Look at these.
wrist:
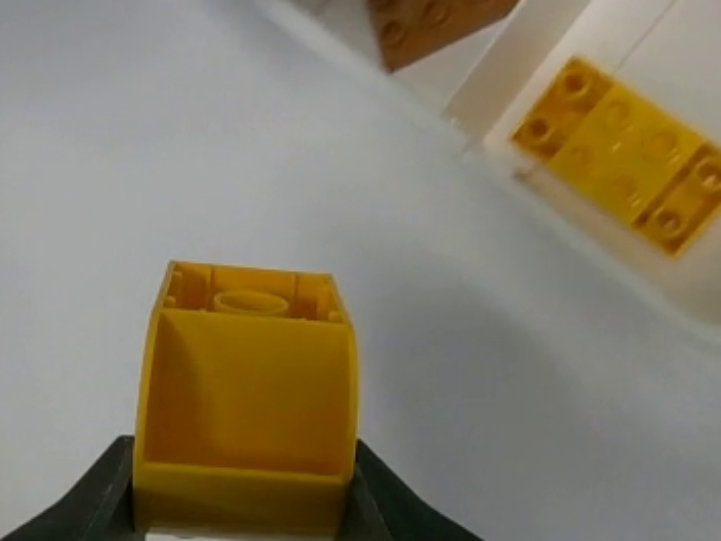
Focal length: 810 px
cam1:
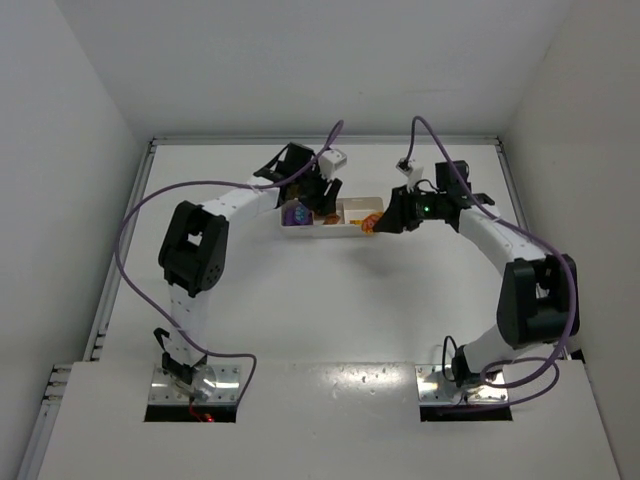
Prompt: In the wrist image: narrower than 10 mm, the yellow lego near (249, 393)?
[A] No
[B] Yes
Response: A

